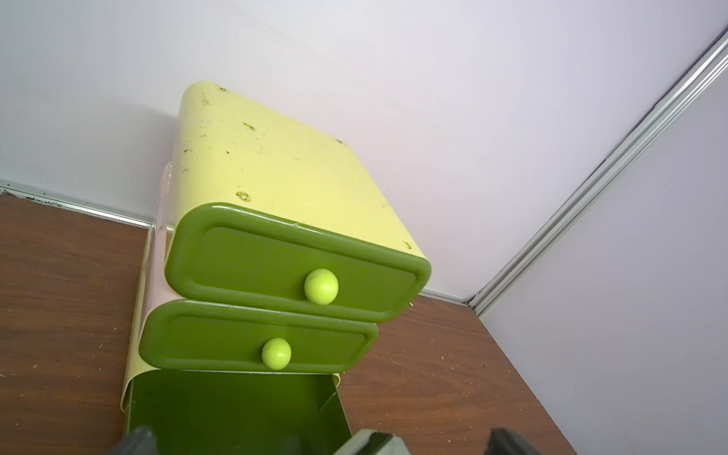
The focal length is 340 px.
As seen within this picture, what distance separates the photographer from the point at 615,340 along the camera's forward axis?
669mm

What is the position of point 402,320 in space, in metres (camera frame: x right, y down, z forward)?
(0.065, 0.160, 0.630)

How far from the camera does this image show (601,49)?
57.8 centimetres

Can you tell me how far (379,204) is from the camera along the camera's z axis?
30.2 cm

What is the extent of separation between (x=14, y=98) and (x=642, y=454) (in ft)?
3.28

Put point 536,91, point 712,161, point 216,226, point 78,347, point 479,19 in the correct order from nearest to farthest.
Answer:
point 216,226 < point 78,347 < point 479,19 < point 536,91 < point 712,161

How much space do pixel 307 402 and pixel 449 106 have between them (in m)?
0.43

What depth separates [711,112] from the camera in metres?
0.65

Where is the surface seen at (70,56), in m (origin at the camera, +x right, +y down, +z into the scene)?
(-0.319, -0.174, 0.328)

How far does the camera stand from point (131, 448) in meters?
0.07

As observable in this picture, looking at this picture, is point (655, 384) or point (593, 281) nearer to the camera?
point (655, 384)

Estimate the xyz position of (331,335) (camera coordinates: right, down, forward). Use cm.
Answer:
(-3.0, 8.6, 28.2)

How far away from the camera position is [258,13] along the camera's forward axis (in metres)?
0.38

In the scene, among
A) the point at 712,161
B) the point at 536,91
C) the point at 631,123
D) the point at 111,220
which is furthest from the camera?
the point at 631,123

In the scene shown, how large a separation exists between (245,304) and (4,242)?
316mm

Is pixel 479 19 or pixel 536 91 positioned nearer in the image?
pixel 479 19

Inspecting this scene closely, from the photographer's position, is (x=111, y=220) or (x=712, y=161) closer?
(x=111, y=220)

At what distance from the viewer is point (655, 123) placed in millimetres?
690

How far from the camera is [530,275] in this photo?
2.647 ft

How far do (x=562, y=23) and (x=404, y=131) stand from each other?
0.838 feet

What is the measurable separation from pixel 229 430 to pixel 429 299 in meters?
0.52

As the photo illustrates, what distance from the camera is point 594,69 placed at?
0.60 m

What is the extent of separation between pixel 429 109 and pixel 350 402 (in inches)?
15.74
